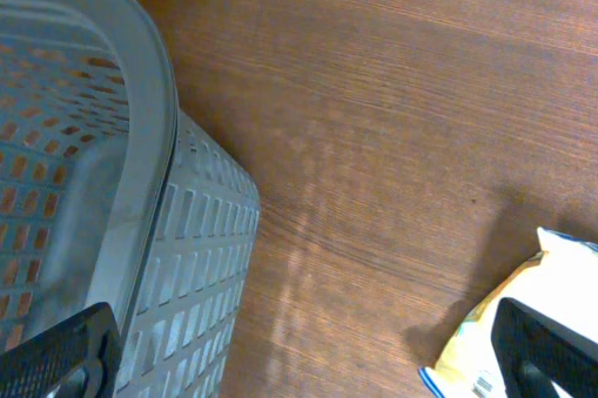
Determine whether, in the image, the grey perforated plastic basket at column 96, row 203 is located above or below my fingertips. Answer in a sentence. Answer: The grey perforated plastic basket at column 96, row 203 appears above the fingertips in the image.
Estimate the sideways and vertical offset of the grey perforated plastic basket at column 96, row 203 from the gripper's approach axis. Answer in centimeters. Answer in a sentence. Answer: Shift 24.3 cm to the left and 13.6 cm down.
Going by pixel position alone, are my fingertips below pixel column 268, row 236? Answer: Yes.
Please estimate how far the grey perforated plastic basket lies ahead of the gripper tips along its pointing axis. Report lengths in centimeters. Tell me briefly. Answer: Looks like 31.1 cm.
